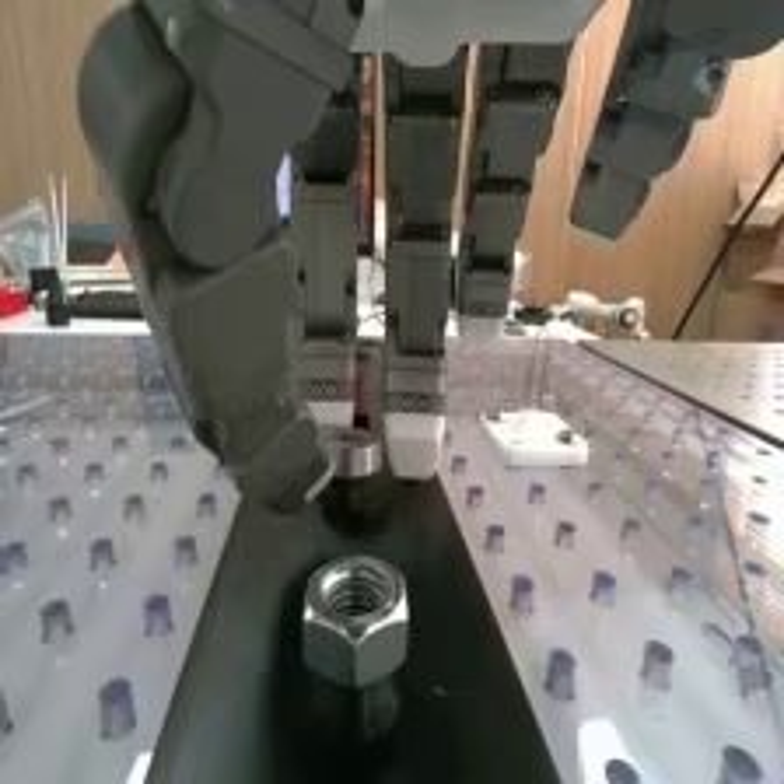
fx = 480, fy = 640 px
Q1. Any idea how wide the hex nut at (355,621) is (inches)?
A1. 0.7

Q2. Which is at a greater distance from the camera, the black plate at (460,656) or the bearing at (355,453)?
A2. bearing

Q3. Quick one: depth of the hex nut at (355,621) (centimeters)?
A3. 8.0

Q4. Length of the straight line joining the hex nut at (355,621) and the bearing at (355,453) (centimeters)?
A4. 6.6

